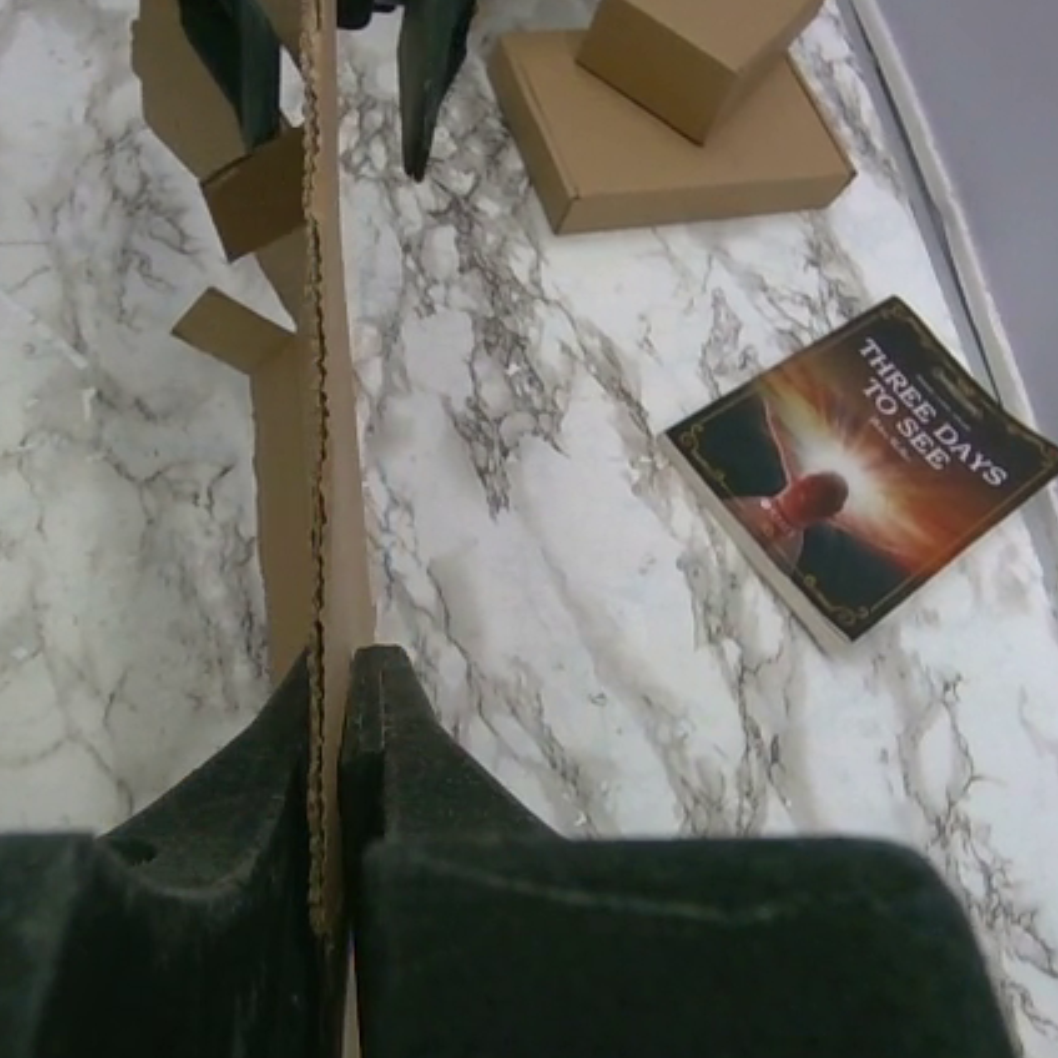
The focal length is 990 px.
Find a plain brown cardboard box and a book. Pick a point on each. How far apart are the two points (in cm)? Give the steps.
Plain brown cardboard box: at (687, 31), depth ~ 54.9 cm
Book: at (859, 462), depth ~ 54.6 cm
Difference across the image ~ 26.1 cm
Depth difference = 54.9 - 54.6 = 0.3 cm
Total distance = sqrt(difference across the image**2 + depth difference**2) = sqrt(26.1**2 + 0.3**2) = 26.1 cm
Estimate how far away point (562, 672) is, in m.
0.47
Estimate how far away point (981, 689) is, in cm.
51.8
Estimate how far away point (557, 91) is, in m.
0.58
